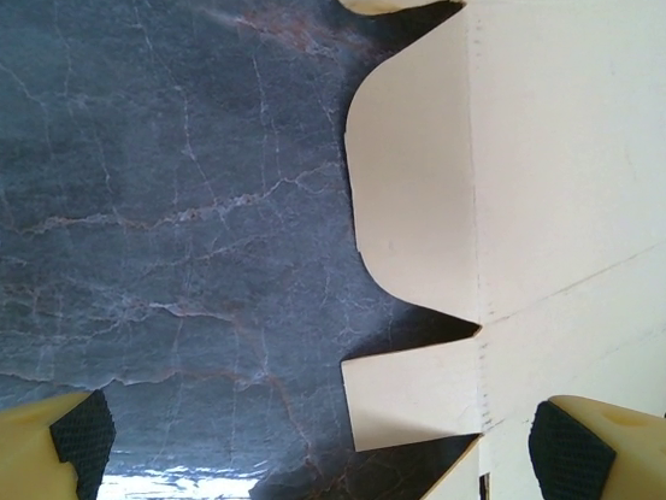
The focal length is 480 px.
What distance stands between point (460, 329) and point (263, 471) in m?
0.086

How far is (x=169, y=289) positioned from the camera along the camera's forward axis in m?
0.127

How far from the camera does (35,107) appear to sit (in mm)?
105

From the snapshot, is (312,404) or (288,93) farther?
(312,404)

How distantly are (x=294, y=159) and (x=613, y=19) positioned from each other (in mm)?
146

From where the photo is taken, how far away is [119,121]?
0.114 meters

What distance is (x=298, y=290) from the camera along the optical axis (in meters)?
0.147

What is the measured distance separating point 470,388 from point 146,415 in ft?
0.361

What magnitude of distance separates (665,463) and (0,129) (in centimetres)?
13.8

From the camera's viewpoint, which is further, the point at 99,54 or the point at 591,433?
the point at 99,54

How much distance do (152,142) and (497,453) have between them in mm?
158

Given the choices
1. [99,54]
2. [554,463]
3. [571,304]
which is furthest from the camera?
[571,304]

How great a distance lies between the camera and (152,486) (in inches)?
5.23

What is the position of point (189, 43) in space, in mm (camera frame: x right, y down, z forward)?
(-37, -53, 120)

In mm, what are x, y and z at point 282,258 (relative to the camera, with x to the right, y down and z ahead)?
(-15, 2, 142)

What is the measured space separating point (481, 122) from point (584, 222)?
7.2cm

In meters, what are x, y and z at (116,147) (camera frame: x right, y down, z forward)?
(-0.054, -0.025, 0.115)

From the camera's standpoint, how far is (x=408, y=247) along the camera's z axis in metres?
0.161

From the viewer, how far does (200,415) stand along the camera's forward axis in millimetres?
137

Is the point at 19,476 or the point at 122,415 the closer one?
the point at 19,476

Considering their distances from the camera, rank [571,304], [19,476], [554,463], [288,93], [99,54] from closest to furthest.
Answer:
[19,476]
[554,463]
[99,54]
[288,93]
[571,304]

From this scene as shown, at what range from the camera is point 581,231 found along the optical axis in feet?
0.638

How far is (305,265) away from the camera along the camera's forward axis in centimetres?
14.7
